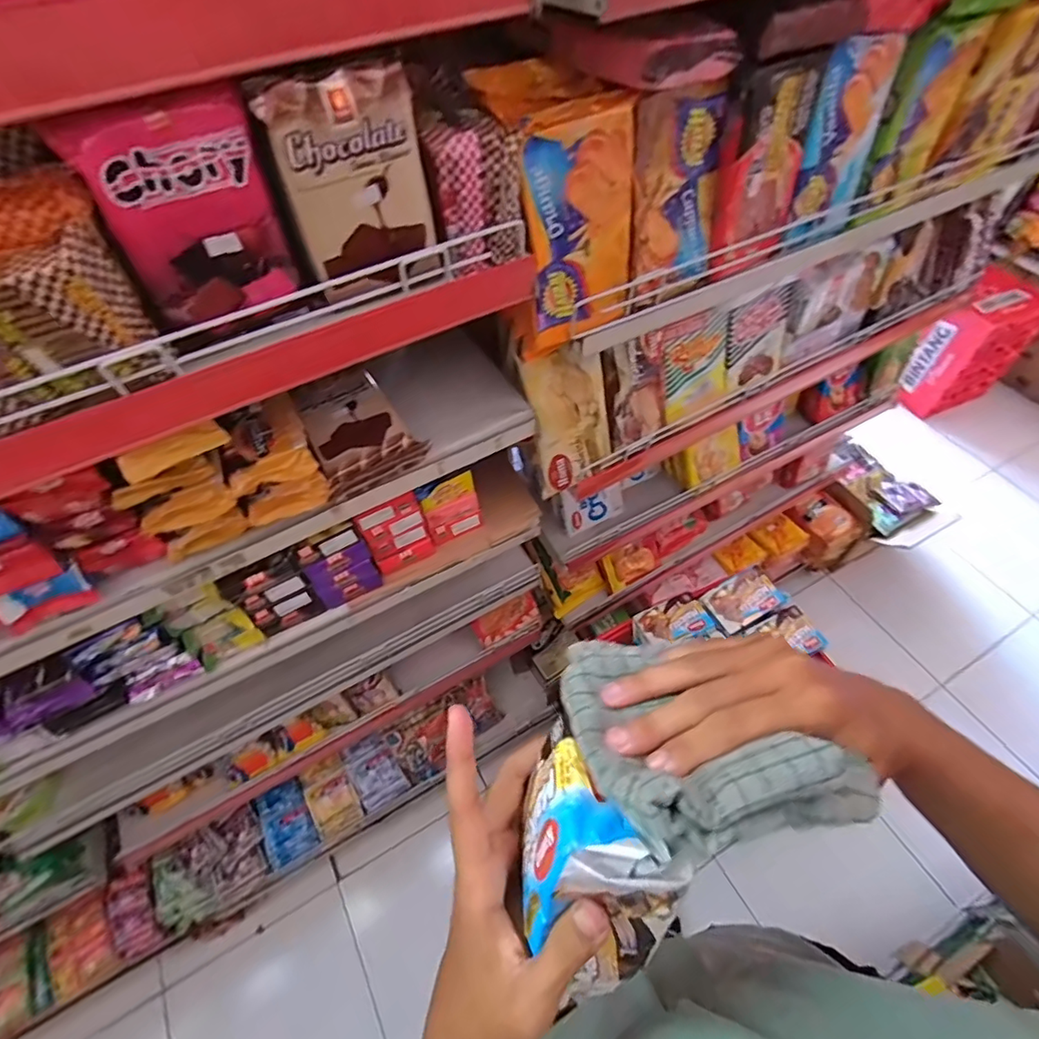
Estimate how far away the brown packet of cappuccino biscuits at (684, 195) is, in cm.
53.5
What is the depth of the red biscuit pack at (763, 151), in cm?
54.6
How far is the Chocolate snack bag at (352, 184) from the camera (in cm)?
38.7
